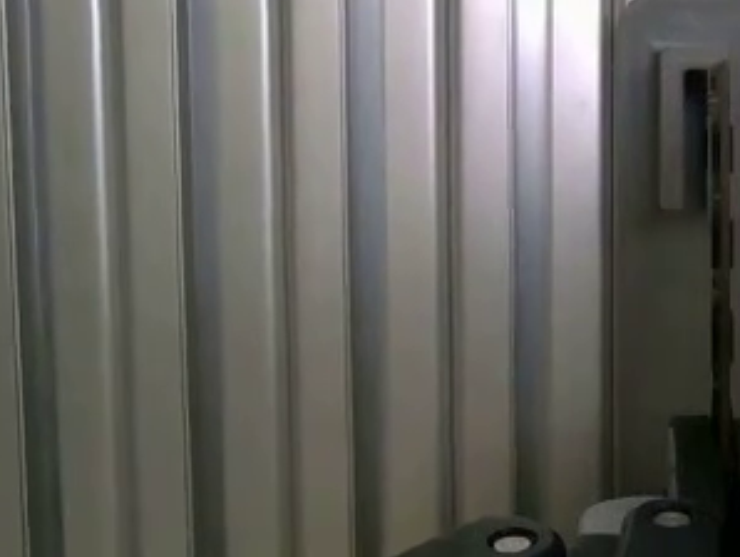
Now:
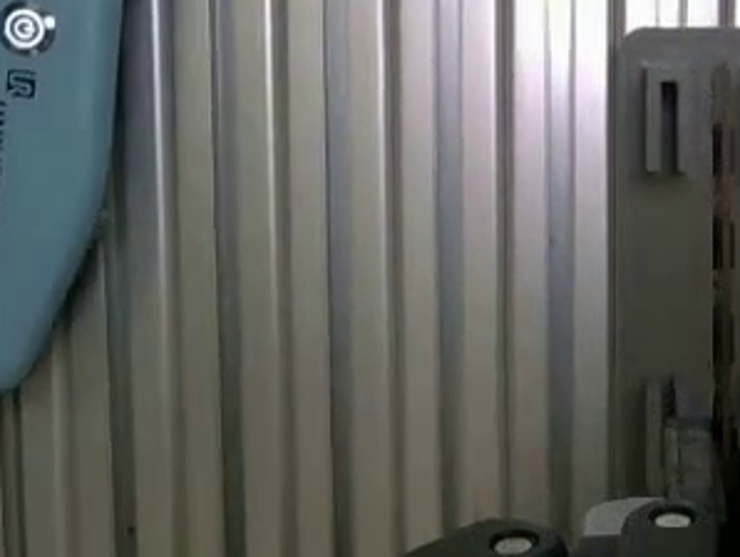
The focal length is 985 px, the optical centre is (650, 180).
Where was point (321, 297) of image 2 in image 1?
[179, 392]
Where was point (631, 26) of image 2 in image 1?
out of view
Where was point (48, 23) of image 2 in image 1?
out of view
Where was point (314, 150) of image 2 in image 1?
[165, 175]
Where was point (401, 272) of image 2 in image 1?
[296, 355]
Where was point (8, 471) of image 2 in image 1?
out of view
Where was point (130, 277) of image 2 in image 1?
out of view
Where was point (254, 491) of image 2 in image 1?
out of view
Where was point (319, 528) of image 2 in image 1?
out of view
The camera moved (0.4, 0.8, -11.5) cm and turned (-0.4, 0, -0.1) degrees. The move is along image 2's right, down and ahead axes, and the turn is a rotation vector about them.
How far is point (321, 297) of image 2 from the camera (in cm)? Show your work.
In image 1: (179, 392)
Lens distortion: small
With the camera's turn undone = (179, 392) rotated by (0.4, 0, 0.1) degrees = (179, 384)
Parallax in x = 179 − 321 = -142 px
Pixels from centre = 179 − 650 = -471 px
Depth = (focal length × move right − pixels from centre × move ahead) ÷ parallax = (985 × 0.4 − (-471) × (-11.5)) ÷ (-142) = (394 − 5416.5) ÷ (-142) = -5022.5 ÷ (-142) = 35.4 cm
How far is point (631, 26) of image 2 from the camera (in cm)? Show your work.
In image 1: out of view, so can't triangulate
Depth by eye ≈ 35.1 cm
